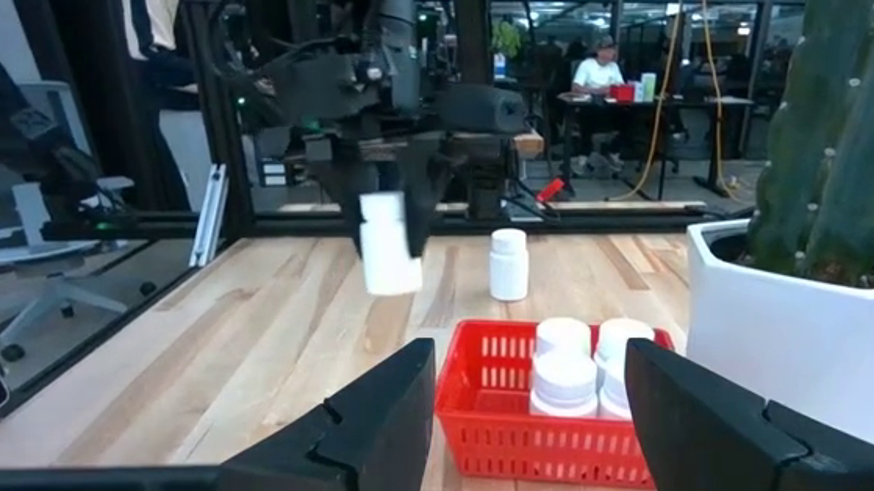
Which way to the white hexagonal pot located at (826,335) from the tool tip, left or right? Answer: Right
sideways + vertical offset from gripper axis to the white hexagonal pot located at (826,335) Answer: Right by 15.1 cm / down by 5.7 cm
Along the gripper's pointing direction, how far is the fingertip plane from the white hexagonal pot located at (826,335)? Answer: 12.7 cm
